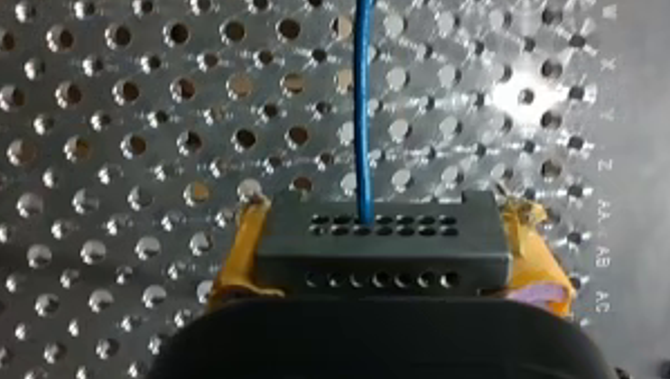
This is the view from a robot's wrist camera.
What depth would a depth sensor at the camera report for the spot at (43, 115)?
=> 0.264 m.
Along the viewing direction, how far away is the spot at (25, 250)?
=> 0.276 m.
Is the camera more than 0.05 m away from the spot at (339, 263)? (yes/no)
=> Yes.
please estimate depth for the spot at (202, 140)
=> 0.269 m.
